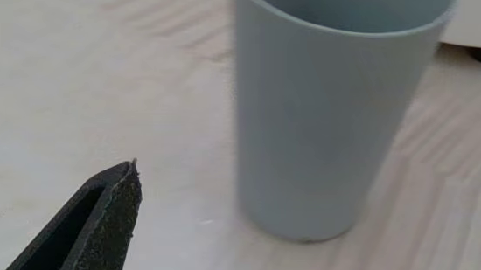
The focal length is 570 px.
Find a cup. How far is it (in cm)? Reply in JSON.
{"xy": [328, 75], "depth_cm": 18.6}
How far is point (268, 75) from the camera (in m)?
0.20
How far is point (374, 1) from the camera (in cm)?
23.0
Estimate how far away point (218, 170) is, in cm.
28.2
